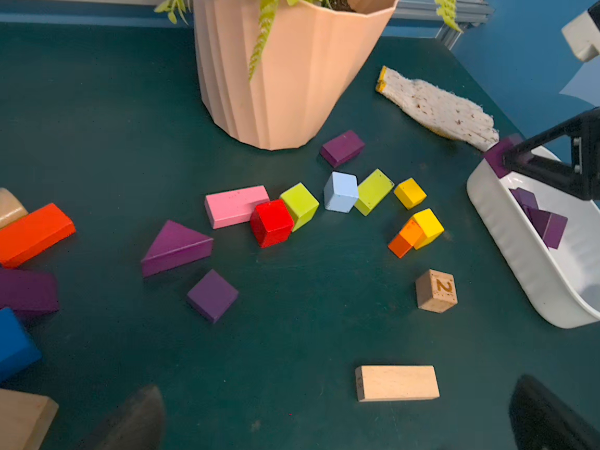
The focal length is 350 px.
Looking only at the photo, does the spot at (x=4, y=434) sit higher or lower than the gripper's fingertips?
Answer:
Lower
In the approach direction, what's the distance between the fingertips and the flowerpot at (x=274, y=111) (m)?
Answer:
0.286 m
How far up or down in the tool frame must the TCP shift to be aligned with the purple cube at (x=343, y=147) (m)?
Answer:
0.066 m down
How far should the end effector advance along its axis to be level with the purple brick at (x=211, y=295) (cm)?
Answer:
15.5 cm
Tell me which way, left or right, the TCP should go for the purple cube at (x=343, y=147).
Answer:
Right
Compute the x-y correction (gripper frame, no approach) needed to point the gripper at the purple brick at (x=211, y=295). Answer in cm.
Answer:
9.9 cm to the left and 11.2 cm down
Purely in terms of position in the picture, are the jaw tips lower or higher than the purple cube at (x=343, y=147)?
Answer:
Lower
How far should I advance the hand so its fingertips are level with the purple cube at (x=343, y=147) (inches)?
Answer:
13.7 in
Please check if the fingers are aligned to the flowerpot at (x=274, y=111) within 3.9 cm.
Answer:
Nope
